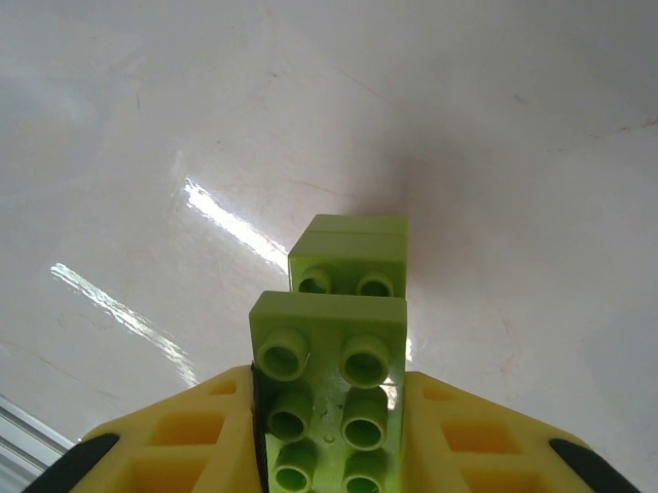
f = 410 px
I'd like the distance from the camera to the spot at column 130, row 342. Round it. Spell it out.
Nine inches
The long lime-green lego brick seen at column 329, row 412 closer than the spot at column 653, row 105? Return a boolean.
True
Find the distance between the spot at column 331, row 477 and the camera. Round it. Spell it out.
Three inches
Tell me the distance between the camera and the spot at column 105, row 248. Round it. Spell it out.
Eight inches
